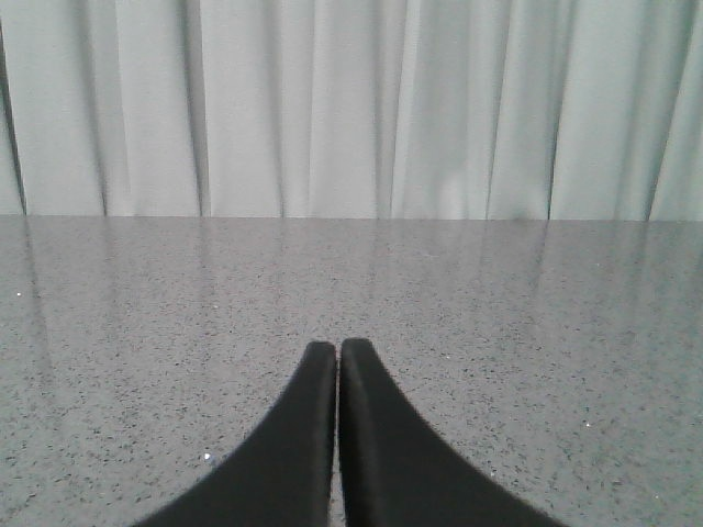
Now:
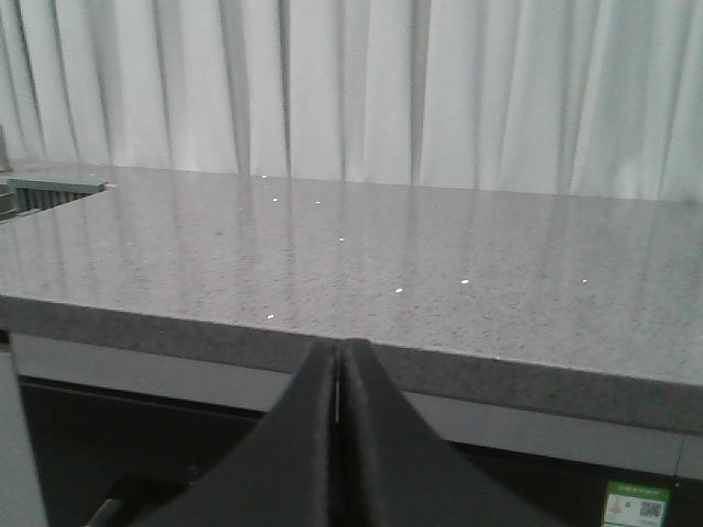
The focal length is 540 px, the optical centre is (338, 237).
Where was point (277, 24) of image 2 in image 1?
out of view
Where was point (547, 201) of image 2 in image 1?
[365, 231]
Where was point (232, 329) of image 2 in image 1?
out of view
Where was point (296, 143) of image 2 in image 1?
[26, 163]
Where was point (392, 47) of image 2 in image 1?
[150, 31]
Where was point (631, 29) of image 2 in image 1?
[444, 16]
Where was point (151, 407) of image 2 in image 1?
out of view
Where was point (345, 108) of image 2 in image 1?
[96, 113]
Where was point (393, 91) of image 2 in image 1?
[159, 91]
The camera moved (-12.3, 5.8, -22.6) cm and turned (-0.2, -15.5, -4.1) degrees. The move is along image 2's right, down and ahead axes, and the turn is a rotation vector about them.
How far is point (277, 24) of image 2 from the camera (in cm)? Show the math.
Same point in image 1: out of view, so can't triangulate
Depth by eye ≈ 101.4 cm
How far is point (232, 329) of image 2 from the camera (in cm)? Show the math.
Same point in image 1: out of view, so can't triangulate
Depth by eye ≈ 48.2 cm
